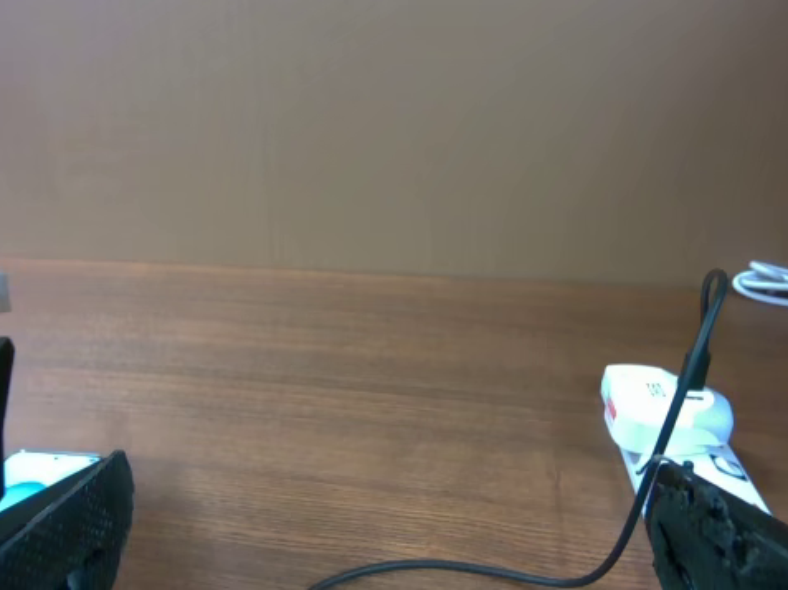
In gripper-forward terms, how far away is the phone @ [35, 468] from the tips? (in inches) 7.5
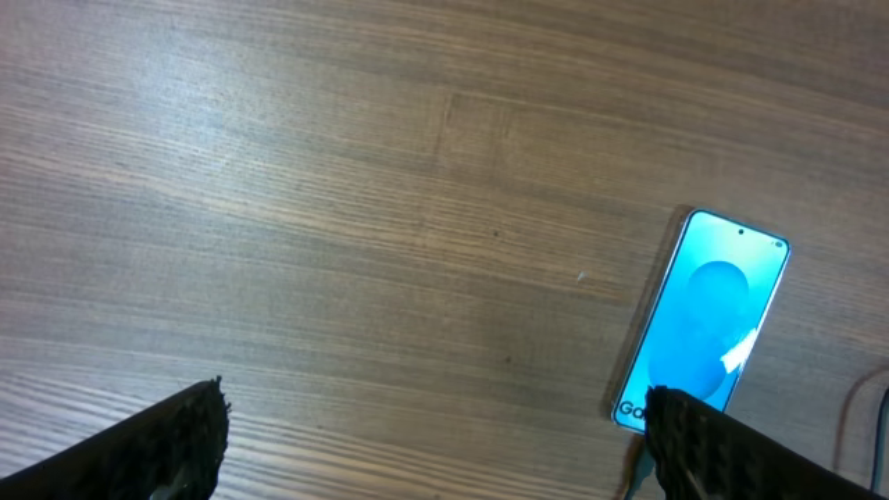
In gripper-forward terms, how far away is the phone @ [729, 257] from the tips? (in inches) 7.0
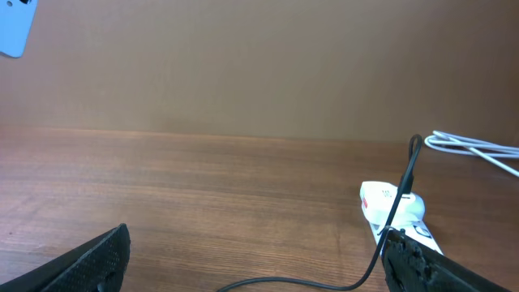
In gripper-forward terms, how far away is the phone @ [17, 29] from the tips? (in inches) 7.0
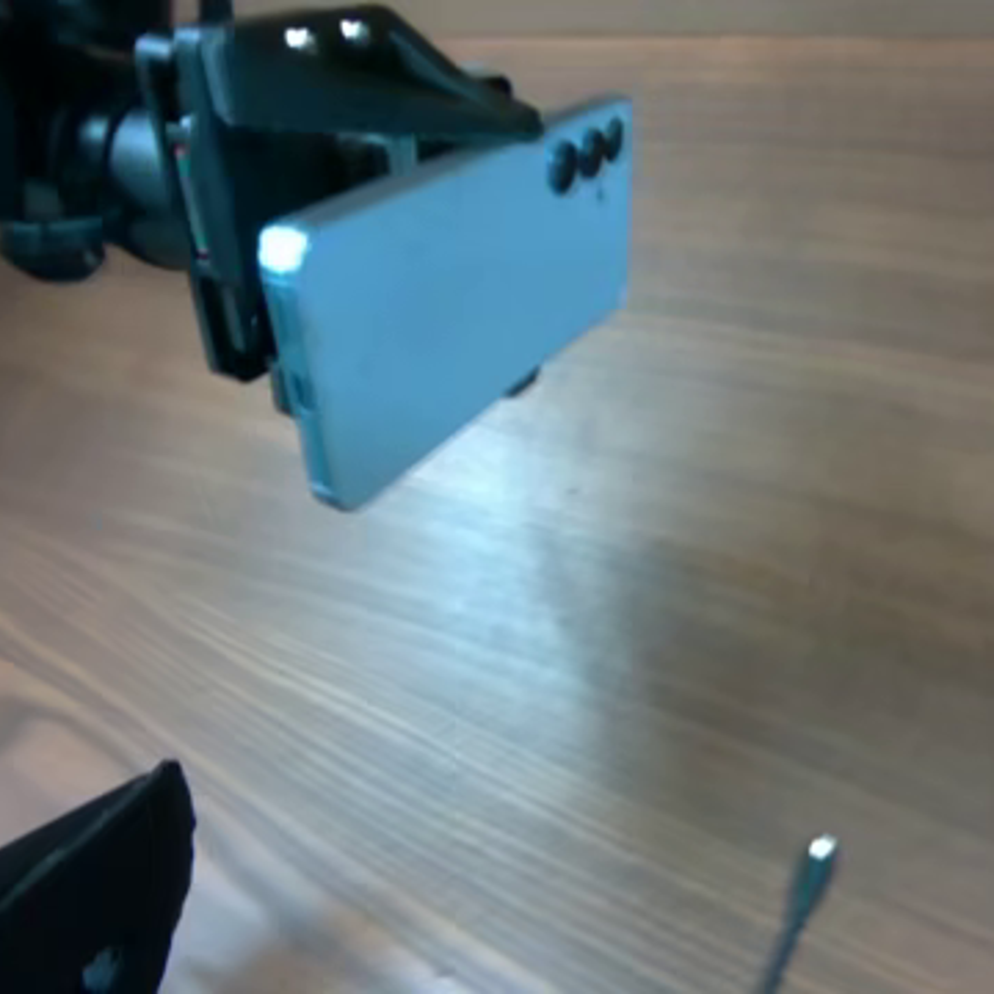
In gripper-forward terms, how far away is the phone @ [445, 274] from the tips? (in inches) 6.1
